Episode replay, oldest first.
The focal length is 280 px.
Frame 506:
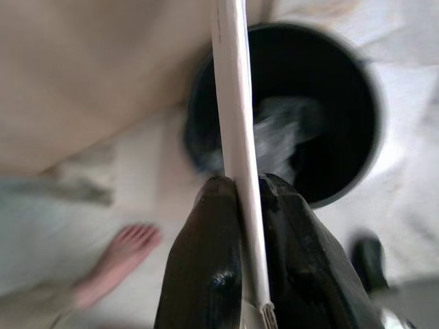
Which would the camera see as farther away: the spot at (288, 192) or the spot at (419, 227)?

The spot at (419, 227).

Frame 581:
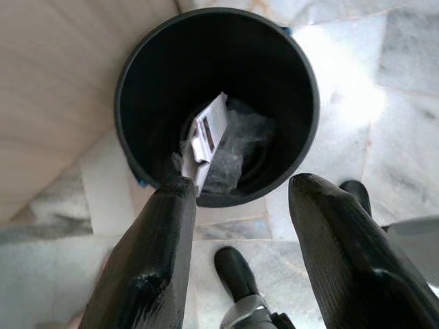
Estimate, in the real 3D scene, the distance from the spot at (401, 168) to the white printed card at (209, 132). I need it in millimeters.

495 mm.

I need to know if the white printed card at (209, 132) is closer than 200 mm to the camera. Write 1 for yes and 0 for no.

0

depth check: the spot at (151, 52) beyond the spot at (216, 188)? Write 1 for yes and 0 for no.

0

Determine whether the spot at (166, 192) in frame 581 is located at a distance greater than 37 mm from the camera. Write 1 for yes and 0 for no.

1

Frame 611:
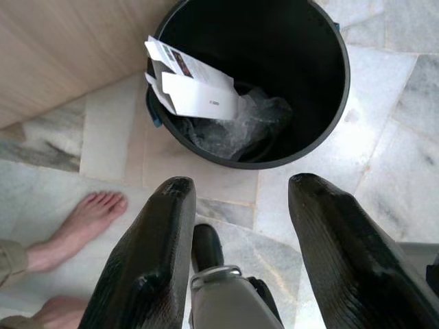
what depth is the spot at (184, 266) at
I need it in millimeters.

76 mm.

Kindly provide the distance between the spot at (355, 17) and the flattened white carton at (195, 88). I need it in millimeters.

532 mm.

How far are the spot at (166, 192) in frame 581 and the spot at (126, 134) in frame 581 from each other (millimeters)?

335 mm.

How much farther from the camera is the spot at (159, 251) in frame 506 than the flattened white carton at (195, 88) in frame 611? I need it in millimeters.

224 mm.

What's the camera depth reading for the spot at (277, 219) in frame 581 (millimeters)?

632 mm.

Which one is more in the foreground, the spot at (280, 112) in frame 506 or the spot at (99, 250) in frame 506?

The spot at (280, 112) in frame 506.

